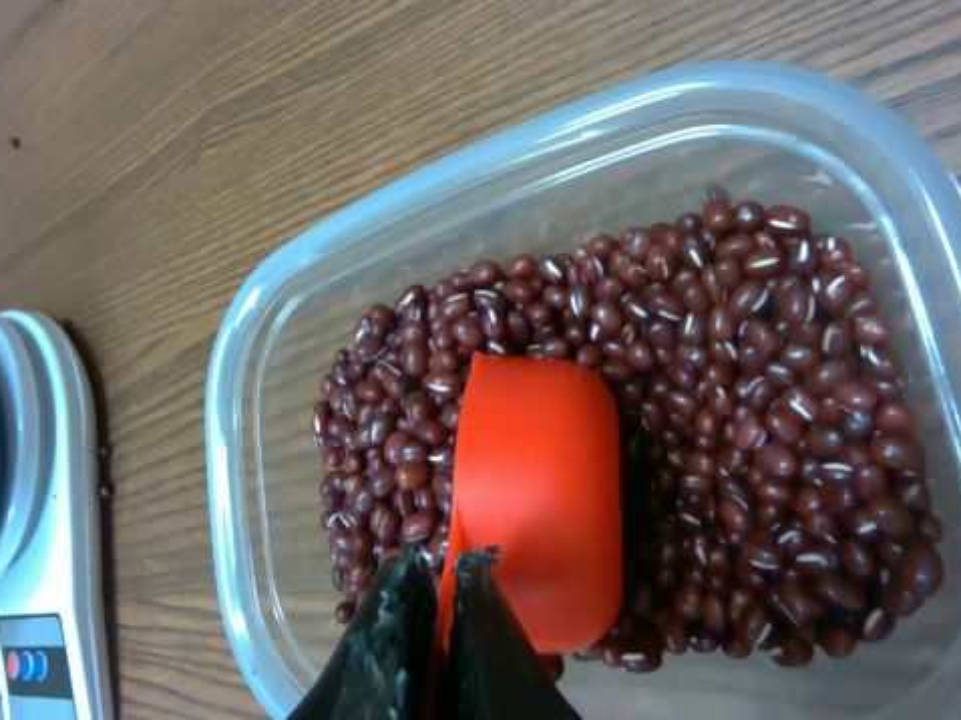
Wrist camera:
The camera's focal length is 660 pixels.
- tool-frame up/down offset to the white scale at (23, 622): 7.0 inches down
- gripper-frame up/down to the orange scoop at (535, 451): 0.2 inches up
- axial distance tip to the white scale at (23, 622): 6.2 inches
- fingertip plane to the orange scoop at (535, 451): 1.2 inches
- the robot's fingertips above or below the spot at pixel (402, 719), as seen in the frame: above
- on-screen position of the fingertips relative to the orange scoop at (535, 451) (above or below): below
